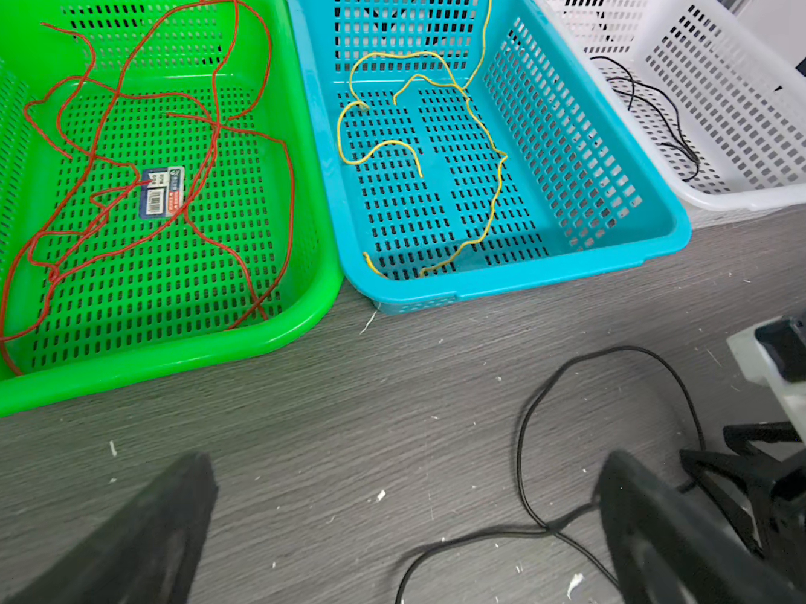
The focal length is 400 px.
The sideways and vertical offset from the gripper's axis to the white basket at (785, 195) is 12.6 inches to the right and 1.0 inches down.
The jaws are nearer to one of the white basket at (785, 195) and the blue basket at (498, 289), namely the blue basket.
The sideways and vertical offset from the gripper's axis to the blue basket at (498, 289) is 2.4 inches to the right and 1.8 inches down.
